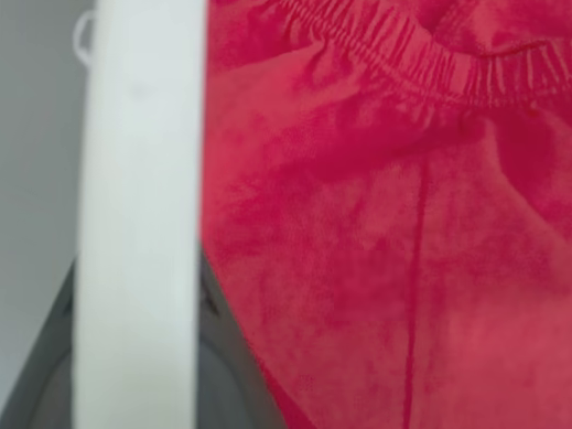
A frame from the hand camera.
Estimate depth: the spot at pixel (425, 121).
Answer: About 15.3 centimetres.
Estimate the true distance between the spot at pixel (417, 45) and the spot at pixel (479, 61).
Answer: About 2.1 centimetres.
At what distance from the camera does the spot at pixel (500, 293) appear?
Answer: About 13.3 centimetres.
Depth estimate for the spot at pixel (317, 106), please.
Answer: About 14.2 centimetres.
I'd like to know which is nearer the camera: the spot at pixel (479, 61) or the spot at pixel (311, 367).
Answer: The spot at pixel (311, 367).
what depth is the spot at pixel (389, 36) at
Answer: About 14.5 centimetres.
Where along the depth axis is the spot at pixel (417, 45), counting from the camera?
Answer: About 14.9 centimetres.
